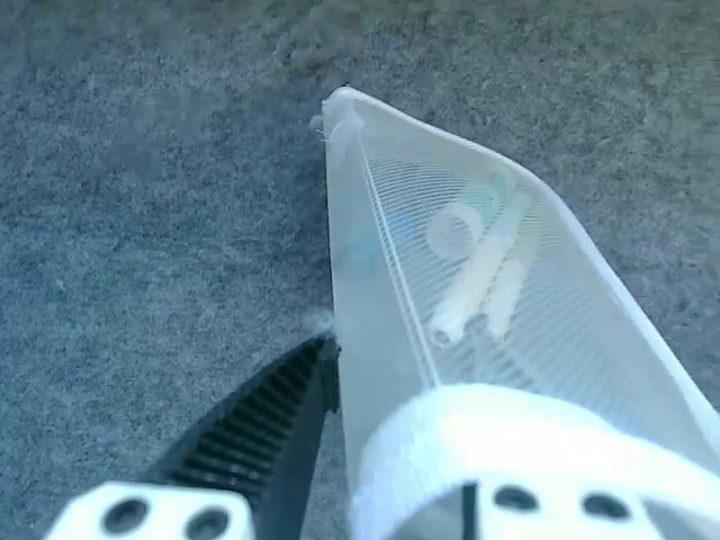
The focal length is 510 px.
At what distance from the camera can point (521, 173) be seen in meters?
0.277

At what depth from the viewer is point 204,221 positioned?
275 millimetres

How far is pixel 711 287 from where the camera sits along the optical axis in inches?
10.68

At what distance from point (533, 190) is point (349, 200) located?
102 mm

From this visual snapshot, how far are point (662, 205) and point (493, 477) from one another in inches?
10.09

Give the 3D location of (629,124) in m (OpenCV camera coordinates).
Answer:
(0.152, -0.081, 0.287)

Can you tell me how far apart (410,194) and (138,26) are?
7.51 inches

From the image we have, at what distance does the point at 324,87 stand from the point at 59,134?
150 mm

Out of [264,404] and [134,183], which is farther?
[134,183]

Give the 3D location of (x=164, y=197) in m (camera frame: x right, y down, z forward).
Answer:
(-0.105, -0.038, 0.277)

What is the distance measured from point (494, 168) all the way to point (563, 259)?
6.0cm

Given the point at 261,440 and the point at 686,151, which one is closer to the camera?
the point at 261,440

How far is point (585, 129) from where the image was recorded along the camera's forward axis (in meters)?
0.286

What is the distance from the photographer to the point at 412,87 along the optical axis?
29.1 centimetres

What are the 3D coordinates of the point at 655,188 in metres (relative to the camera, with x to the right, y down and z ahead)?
(0.163, -0.044, 0.280)

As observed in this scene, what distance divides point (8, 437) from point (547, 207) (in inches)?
11.77

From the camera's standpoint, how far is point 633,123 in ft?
0.942

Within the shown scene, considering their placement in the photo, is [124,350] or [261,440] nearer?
[261,440]

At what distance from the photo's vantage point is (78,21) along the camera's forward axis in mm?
296

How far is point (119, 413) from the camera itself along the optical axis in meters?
0.256

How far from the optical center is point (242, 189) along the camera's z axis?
27.9cm
